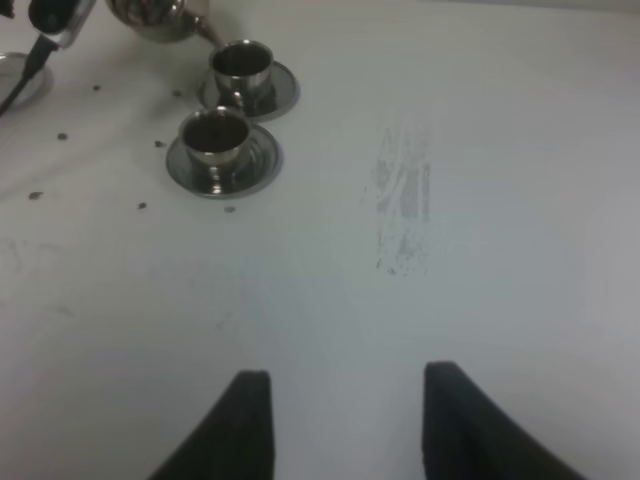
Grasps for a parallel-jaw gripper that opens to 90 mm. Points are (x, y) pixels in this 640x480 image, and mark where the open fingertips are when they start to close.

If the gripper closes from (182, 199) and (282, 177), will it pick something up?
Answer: No

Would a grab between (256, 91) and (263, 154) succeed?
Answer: No

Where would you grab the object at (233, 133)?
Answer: [[168, 165], [268, 162]]

